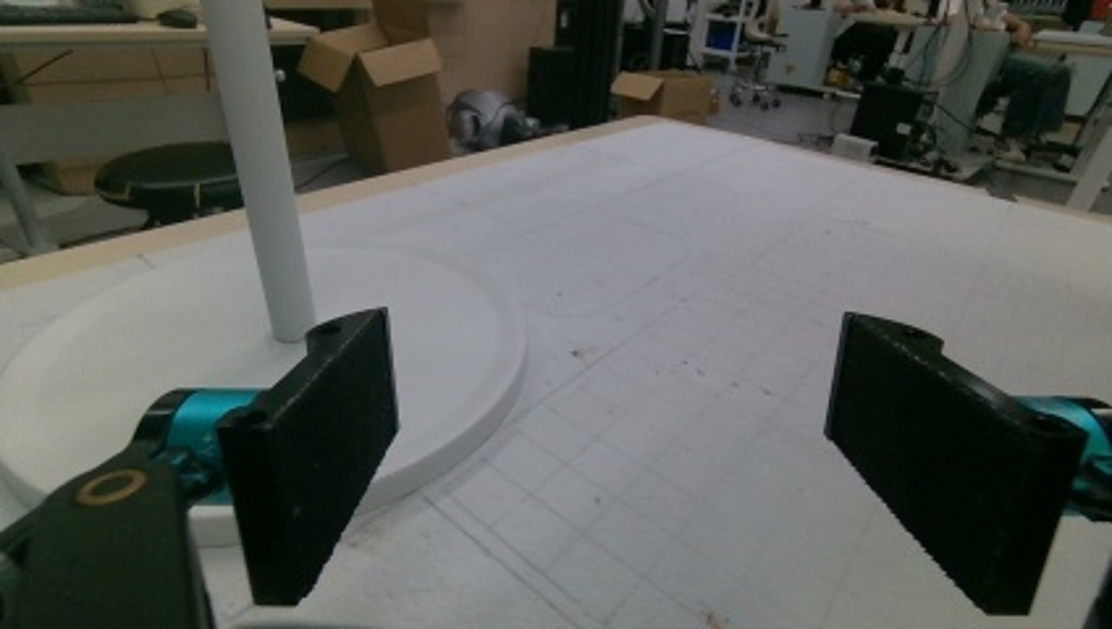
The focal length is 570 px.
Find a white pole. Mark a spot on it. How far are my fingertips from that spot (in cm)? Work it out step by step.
Where the fingertips would meet: pixel (604, 352), depth: about 11.4 cm
White pole: pixel (237, 38), depth: about 19.1 cm
Ahead = object depth - fingertip depth = 19.1 - 11.4 = 7.7 cm
Right of the fingertips: about -11.8 cm
Down from the fingertips: about -10.1 cm
Straight-line distance = sqrt(ahead^2 + right^2 + down^2) = sqrt(7.7^2 + (-11.8)^2 + (-10.1)^2) = 17.3 cm
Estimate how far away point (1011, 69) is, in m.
2.95
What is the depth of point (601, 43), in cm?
188.9
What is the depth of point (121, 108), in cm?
159.2
